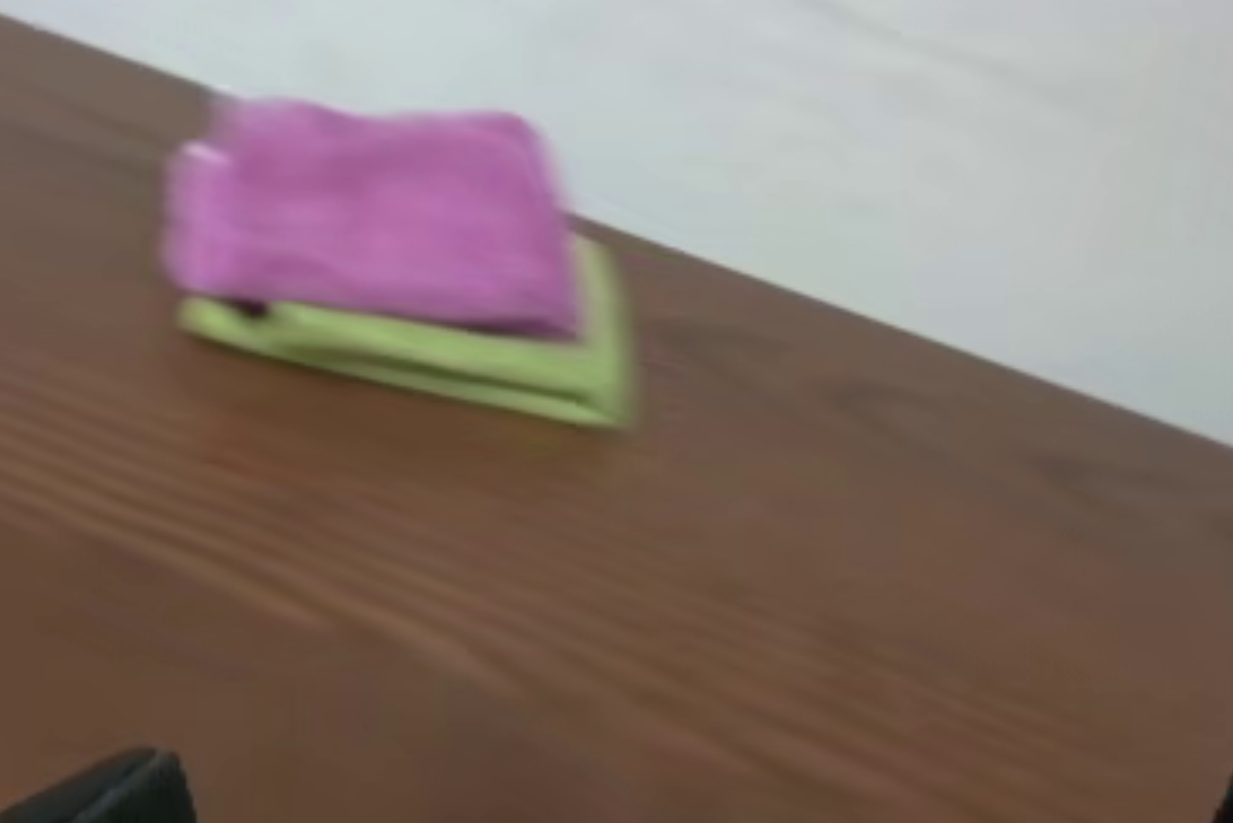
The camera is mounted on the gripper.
(1) What's the camera depth reading for the green cloth at pixel column 523, row 374?
A) 432 mm
B) 125 mm
C) 232 mm
Solution: A
(2) Measure longest side of the purple cloth at pixel column 357, row 215.
A) 442 mm
B) 261 mm
C) 91 mm
D) 154 mm
Solution: D
(3) From where this photo was taken, how far away is the purple cloth at pixel column 357, row 215?
A) 430 mm
B) 1389 mm
C) 773 mm
D) 2496 mm
Solution: A
